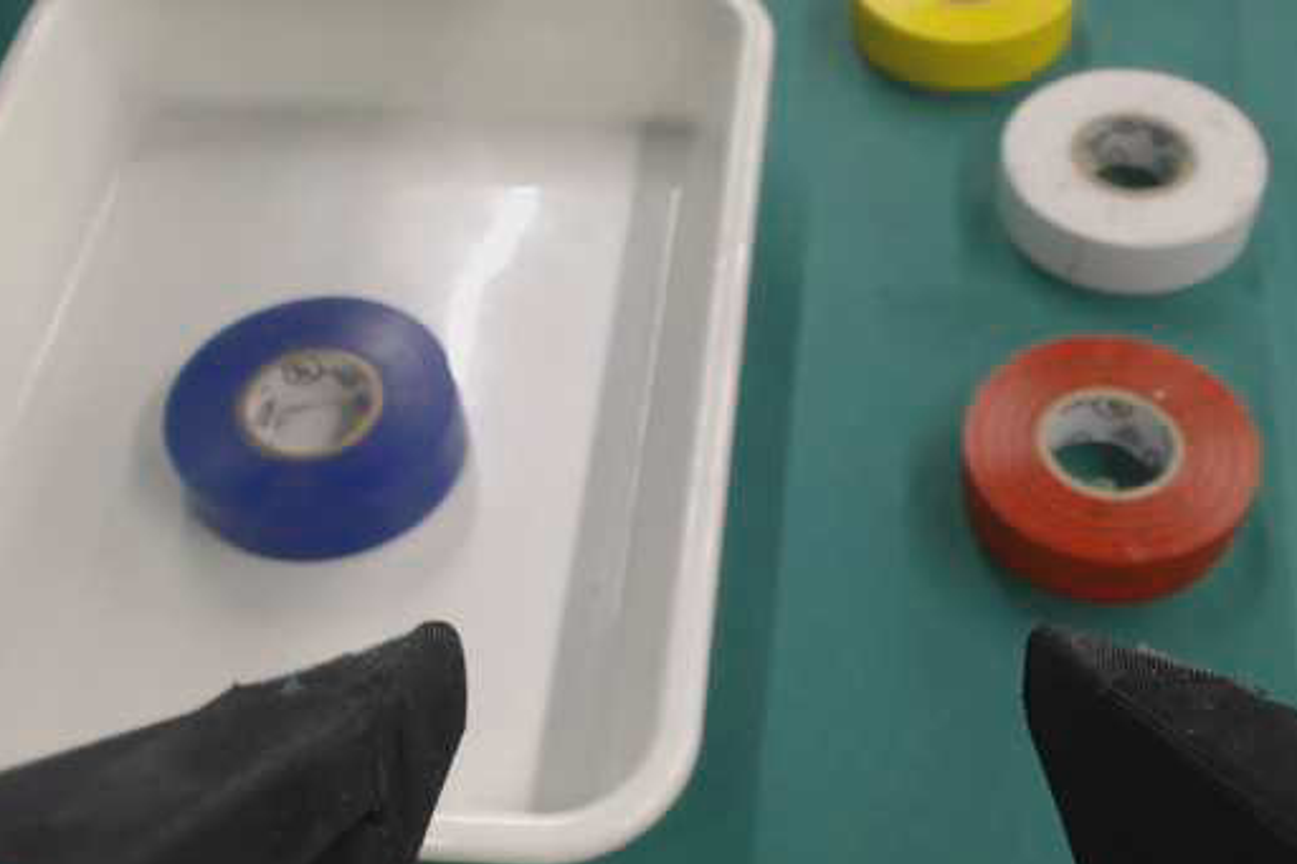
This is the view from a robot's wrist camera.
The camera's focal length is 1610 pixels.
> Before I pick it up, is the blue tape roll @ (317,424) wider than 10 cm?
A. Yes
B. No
B.
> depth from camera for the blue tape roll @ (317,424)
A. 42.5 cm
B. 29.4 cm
A.
